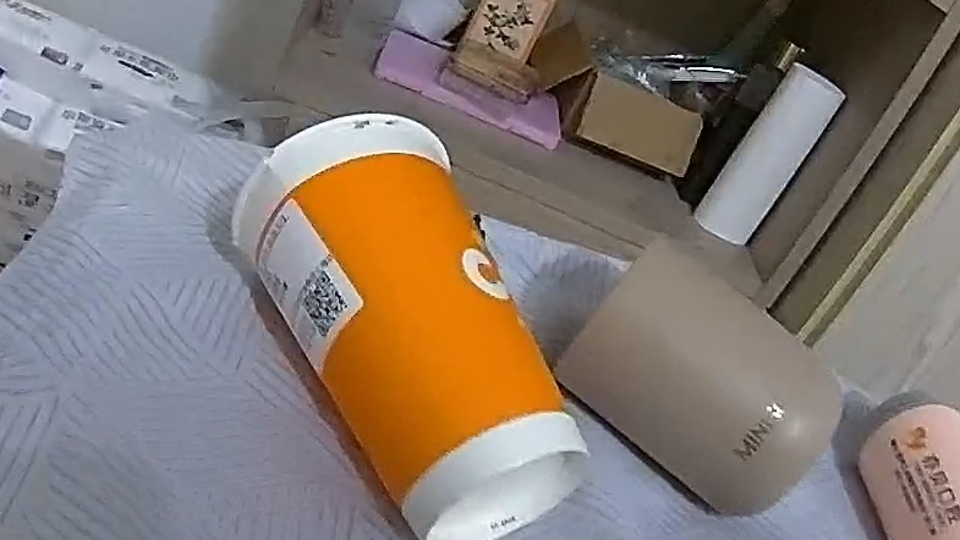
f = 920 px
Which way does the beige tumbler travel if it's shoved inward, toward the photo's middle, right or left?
left
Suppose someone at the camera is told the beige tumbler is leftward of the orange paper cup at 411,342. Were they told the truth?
no
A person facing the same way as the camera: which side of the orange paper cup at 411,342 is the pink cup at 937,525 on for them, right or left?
right
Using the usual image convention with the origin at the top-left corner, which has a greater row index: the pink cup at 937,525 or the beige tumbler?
the pink cup
